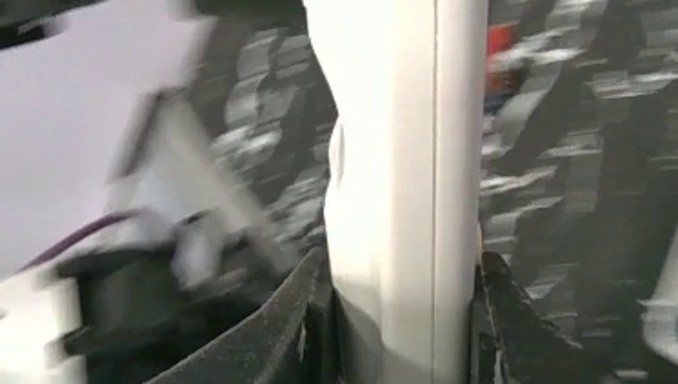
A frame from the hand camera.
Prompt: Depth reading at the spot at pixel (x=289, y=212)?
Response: 56.4 cm

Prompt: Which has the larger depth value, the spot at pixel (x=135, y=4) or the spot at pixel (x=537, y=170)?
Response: the spot at pixel (x=135, y=4)

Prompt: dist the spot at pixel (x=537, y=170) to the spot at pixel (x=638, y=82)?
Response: 6.9 cm

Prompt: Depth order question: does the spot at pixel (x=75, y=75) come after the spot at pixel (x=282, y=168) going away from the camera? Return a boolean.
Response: true

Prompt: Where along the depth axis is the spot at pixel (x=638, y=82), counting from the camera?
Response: 35.2 cm

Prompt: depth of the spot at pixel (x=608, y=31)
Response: 37.0 cm

